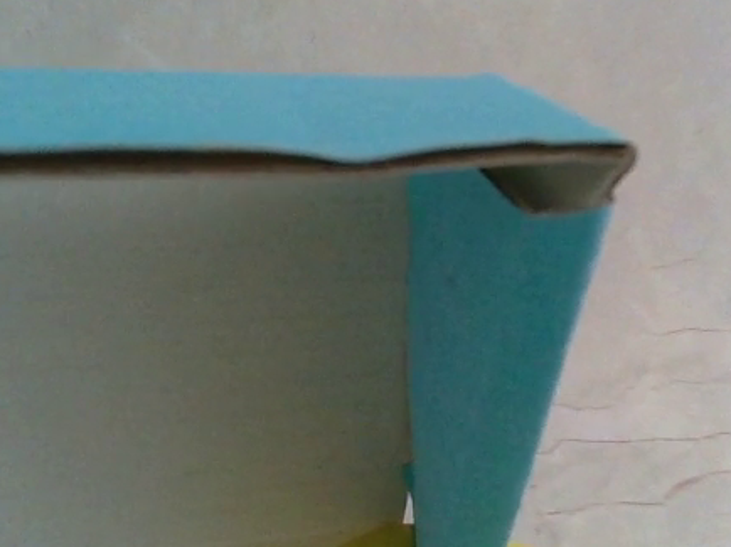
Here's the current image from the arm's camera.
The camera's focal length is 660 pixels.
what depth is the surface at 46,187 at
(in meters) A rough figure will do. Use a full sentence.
In camera coordinates, the surface at 46,187 has a depth of 0.12 m.

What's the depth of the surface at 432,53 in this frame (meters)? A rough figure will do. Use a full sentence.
The surface at 432,53 is at a depth of 0.14 m.

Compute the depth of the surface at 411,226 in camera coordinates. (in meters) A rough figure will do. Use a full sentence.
The scene depth at the surface at 411,226 is 0.13 m.

